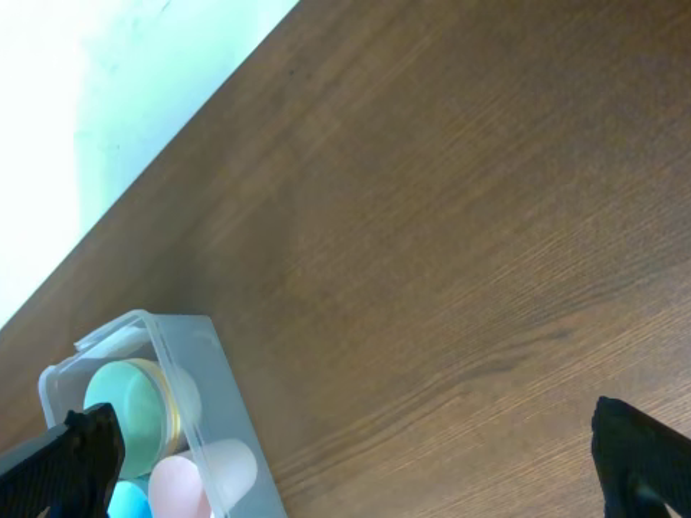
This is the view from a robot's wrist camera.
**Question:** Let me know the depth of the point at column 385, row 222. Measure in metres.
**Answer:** The camera is 0.440 meters from the point at column 385, row 222.

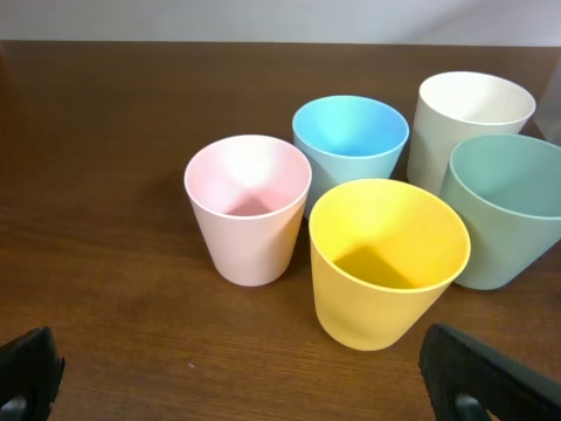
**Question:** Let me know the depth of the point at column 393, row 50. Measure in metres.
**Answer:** The camera is 0.553 meters from the point at column 393, row 50.

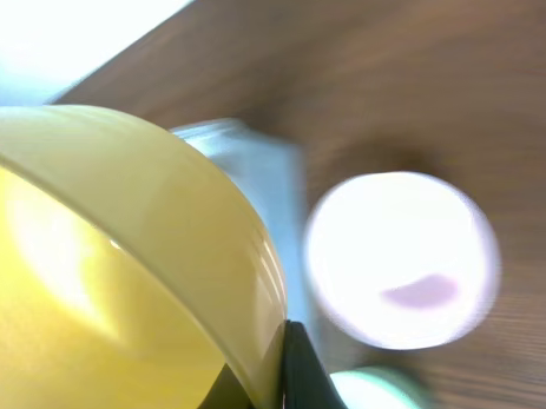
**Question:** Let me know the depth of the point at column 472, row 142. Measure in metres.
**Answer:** The camera is 0.258 meters from the point at column 472, row 142.

